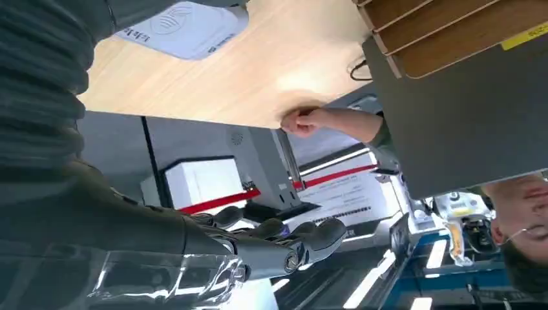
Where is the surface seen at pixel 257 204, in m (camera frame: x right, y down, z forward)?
(-0.100, 0.262, 1.553)

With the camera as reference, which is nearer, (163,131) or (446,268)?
(163,131)

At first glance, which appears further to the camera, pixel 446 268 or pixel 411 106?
pixel 446 268

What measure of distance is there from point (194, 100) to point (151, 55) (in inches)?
5.54

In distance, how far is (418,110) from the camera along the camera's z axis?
33.7 centimetres

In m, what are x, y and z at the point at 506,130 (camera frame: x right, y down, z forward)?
(0.234, -0.028, 0.280)

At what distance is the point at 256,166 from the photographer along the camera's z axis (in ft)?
4.988

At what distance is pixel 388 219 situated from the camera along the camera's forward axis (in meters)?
5.670

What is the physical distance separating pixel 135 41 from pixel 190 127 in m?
2.336

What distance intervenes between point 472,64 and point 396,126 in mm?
102

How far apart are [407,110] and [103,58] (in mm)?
349

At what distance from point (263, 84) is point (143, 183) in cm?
347.0

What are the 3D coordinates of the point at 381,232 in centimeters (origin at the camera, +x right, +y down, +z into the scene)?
(211.3, 149.5, 553.4)

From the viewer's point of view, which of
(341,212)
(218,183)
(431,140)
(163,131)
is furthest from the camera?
(341,212)

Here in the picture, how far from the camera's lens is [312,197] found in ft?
20.875

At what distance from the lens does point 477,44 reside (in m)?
0.191

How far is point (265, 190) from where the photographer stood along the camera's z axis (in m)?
1.499

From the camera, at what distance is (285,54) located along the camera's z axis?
38.9cm

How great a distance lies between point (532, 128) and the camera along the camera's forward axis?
0.268m

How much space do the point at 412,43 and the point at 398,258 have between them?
4892mm

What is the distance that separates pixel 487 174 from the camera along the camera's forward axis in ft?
0.934

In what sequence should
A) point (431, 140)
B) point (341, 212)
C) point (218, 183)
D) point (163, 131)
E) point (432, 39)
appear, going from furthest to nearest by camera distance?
point (341, 212) > point (218, 183) > point (163, 131) > point (431, 140) > point (432, 39)

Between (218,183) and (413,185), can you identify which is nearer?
(413,185)
